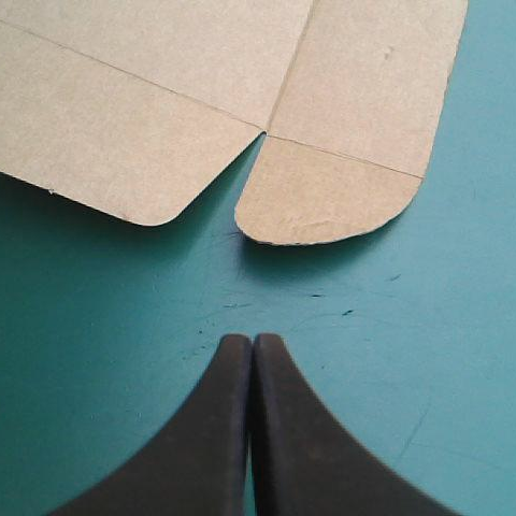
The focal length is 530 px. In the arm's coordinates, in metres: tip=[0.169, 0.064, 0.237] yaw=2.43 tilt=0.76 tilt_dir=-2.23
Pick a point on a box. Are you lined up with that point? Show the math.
Box: at (226, 86)
Spot straight below the gripper: (258, 416)
Gap right in the image: about -0.021 m
Gap up in the image: about 0.194 m
Image right, in the arm's axes = (cos(yaw), sin(yaw)) = (cos(2.43), sin(2.43)) = (-0.757, 0.653)
Image up, in the arm's axes = (-sin(yaw), cos(yaw)) = (-0.653, -0.757)
Move = gap right * image right + gap up * image up = -0.021 * (-0.757, 0.653) + 0.194 * (-0.653, -0.757) = (-0.111, -0.161) m
New position = tip + move = (0.169, 0.064) + (-0.111, -0.161) = (0.058, -0.097) m
Distance to move = sqrt((-0.111)^2 + (-0.161)^2) = 0.196 m
Lined up (within 0.02 m)? 0.196 >= 0.02, so no
